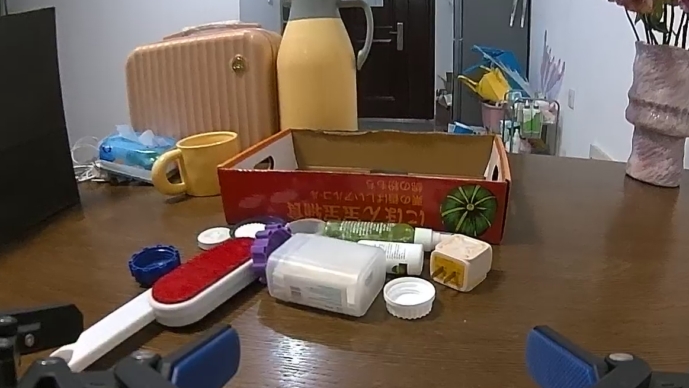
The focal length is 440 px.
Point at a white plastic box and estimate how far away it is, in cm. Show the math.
Pixel: (329, 274)
Edges: (267, 262), (382, 285)
Apparent size = sqrt((382 - 267)^2 + (285 - 262)^2) = 117 px
Physical size: about 9.6 cm
Distance from the camera = focal length * physical size / apparent size = 440 * 9.6 / 117 = 36.1 cm
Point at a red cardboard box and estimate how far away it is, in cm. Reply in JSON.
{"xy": [447, 183], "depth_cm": 43.8}
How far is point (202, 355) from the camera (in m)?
0.105
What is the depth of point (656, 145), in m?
0.632
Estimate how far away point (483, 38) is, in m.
2.933
